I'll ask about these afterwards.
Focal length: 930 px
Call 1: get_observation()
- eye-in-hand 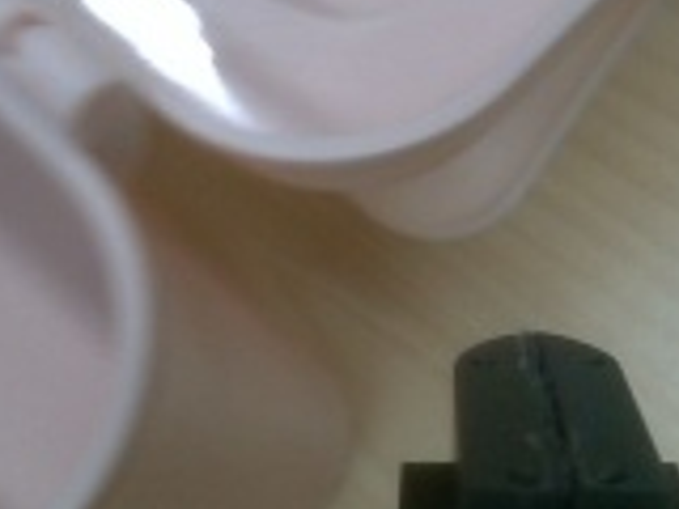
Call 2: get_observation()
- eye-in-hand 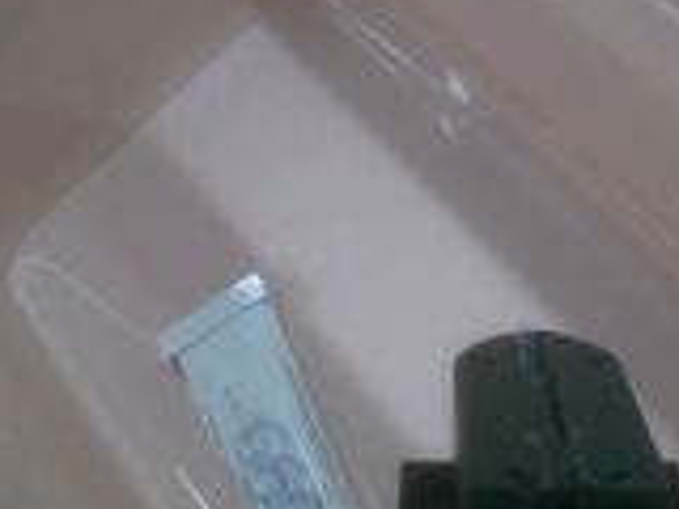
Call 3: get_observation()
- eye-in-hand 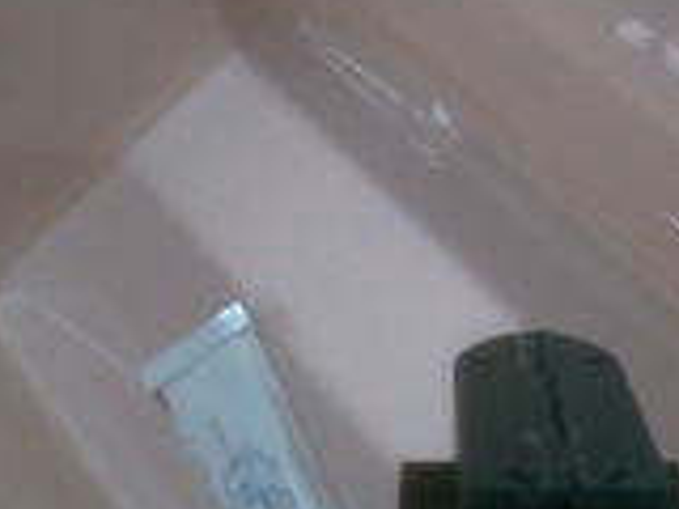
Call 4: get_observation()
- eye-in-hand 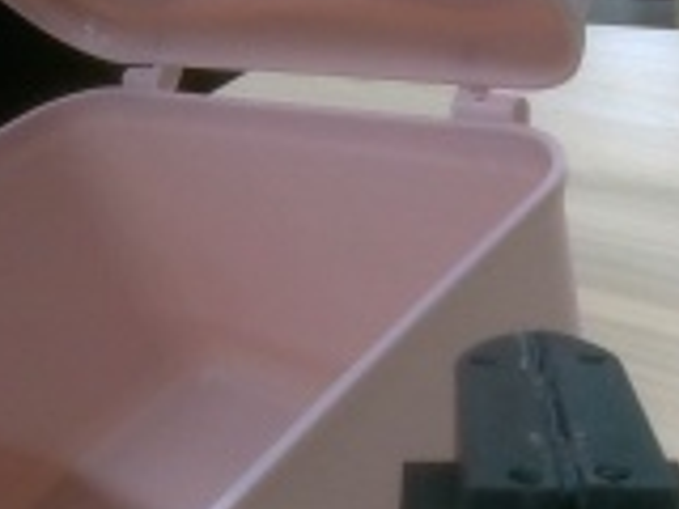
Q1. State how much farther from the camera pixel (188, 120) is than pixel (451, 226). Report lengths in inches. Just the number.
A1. 2.3

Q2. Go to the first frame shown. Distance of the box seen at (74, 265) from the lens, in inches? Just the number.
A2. 9.4

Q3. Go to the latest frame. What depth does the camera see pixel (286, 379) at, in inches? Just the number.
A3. 14.9

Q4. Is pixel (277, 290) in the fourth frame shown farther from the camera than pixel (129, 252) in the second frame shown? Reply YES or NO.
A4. YES

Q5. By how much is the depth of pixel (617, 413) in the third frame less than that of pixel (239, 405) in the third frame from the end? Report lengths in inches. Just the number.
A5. 6.5

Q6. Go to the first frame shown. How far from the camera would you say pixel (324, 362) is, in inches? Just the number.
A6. 8.6

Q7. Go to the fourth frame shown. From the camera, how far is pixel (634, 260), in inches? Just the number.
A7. 15.0

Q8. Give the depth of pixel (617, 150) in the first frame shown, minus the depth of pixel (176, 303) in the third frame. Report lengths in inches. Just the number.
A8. -2.2

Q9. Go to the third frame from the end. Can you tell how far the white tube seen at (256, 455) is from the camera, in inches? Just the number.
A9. 9.7

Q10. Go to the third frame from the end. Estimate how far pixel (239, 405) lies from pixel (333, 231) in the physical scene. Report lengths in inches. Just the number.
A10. 2.2

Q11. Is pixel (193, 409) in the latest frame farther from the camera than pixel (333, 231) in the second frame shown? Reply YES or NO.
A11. YES

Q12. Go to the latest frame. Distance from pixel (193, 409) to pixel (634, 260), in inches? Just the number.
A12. 7.6

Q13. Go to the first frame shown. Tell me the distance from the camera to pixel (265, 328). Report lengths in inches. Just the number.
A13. 8.7

